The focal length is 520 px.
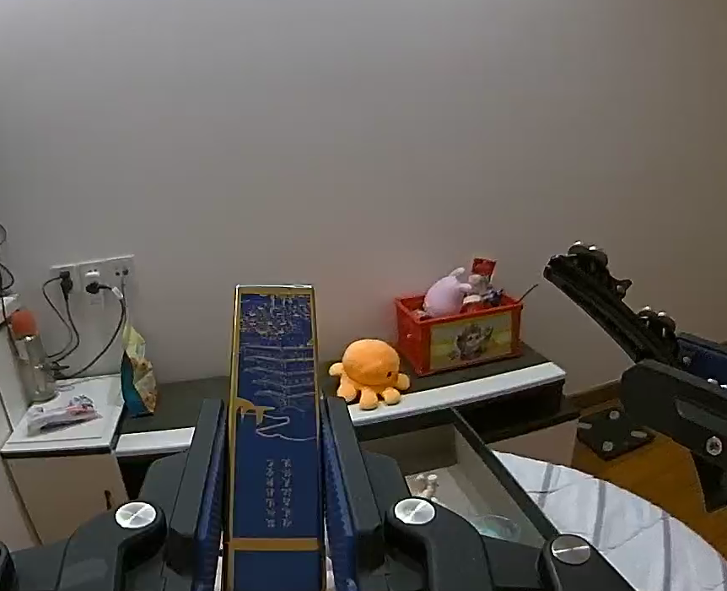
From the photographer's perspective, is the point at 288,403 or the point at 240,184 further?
the point at 240,184

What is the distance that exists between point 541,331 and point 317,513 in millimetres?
1764

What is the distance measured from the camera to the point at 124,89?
1.20 meters

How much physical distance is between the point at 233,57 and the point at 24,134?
620 millimetres

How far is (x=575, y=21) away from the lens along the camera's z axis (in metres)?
1.50

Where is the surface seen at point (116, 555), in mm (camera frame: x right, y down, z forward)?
(-35, 39, 64)

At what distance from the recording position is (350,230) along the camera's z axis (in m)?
1.47

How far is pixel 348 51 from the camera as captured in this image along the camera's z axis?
4.403ft

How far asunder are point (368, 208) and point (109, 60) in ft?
2.75

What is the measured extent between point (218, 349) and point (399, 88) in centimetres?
91.6

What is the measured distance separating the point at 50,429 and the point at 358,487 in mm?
1289

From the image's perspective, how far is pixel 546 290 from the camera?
5.595 feet

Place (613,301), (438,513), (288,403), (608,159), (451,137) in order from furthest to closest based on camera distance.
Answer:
(608,159)
(451,137)
(613,301)
(288,403)
(438,513)

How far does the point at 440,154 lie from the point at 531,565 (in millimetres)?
1498

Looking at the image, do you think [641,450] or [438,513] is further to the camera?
[641,450]

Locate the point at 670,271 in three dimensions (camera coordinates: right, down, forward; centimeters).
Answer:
(127.0, -8.6, 186.4)

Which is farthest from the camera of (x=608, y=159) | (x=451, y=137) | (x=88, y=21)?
(x=608, y=159)

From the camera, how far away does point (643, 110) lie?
1.66 metres

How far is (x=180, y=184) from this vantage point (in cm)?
131.1

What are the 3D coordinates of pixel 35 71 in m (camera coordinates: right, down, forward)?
(-0.870, -0.621, 1.116)

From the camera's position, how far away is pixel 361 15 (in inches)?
52.13

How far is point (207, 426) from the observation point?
3.99 inches

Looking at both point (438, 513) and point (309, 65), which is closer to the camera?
point (438, 513)
